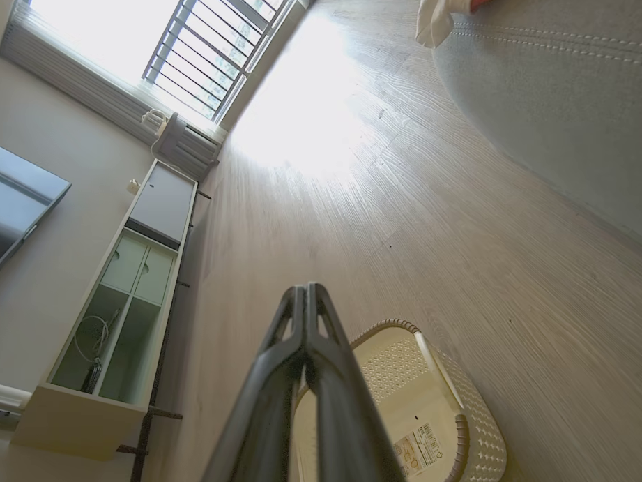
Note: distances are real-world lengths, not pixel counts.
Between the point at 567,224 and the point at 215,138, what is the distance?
329.6 centimetres

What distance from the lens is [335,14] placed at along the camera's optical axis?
2.20 metres

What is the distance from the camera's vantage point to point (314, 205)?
122.1cm

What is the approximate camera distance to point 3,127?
234.8 cm

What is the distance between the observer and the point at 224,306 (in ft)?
4.85

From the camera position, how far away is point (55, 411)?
107.6cm

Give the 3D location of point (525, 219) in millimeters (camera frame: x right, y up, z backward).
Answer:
(336, 36, -578)

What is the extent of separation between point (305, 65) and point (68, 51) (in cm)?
241.0

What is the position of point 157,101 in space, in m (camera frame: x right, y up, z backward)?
(-1.594, 1.364, -3.249)

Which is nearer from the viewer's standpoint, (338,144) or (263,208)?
(338,144)

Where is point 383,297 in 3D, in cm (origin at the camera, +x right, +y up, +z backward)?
(13.5, -12.3, -75.6)

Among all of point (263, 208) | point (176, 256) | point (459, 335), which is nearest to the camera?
point (459, 335)

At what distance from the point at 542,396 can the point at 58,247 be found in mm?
2380

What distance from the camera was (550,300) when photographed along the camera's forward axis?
1.624ft

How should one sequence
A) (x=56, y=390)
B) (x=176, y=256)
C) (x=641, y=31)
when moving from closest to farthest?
(x=641, y=31)
(x=56, y=390)
(x=176, y=256)

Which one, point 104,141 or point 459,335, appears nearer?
point 459,335

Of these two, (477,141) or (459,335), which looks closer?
(459,335)

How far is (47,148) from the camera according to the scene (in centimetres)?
247.0

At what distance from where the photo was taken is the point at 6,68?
290.2cm

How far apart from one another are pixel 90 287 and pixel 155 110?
2.35 meters

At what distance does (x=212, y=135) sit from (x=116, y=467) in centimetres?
281.5

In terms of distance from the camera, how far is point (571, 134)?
253 millimetres

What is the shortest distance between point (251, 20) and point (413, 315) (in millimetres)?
3668
